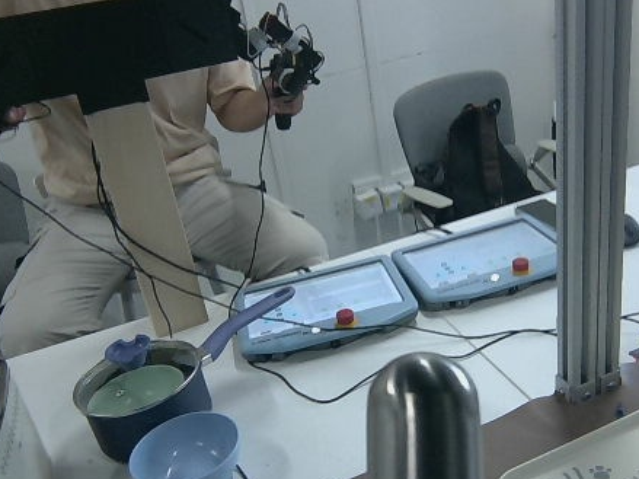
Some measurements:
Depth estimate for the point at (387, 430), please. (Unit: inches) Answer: I'd estimate 5 inches.
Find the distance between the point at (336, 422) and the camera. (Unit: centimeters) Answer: It's roughly 92 centimeters from the lens.
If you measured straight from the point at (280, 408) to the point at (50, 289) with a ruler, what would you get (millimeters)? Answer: My estimate is 615 millimeters.
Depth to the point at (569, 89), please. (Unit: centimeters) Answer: The depth is 59 centimeters.
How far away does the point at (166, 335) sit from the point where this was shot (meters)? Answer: 1.16 meters from the camera.
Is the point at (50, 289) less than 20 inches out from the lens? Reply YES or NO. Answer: NO.
